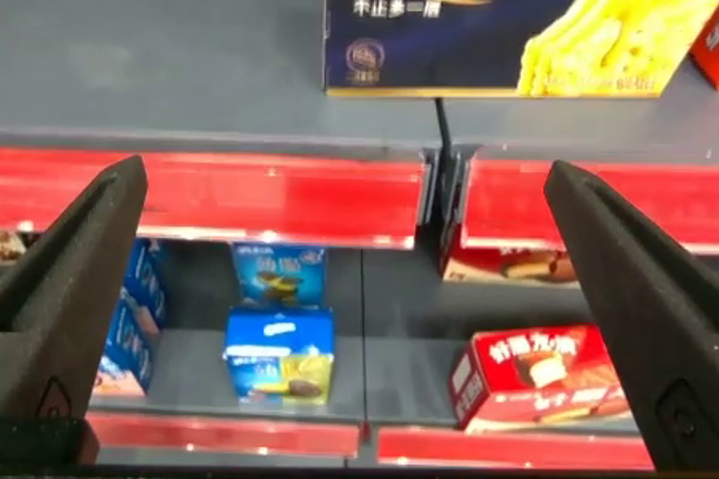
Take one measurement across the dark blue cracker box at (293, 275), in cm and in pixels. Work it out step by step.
Actual span ≈ 9.7 cm
Edge pixels: (237, 272), (324, 278)
Span in the image = √((324 - 237)² + (278 - 272)²) = 87 px
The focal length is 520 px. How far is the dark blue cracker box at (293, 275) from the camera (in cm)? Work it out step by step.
Depth = focal length · actual span / span in the image = 520 · 9.7 / 87 = 58.0 cm
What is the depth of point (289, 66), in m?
0.272
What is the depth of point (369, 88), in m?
0.257
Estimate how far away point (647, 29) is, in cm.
23.1
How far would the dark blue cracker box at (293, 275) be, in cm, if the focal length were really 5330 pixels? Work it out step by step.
Depth = focal length · actual span / span in the image = 5330 · 9.7 / 87 = 594.3 cm
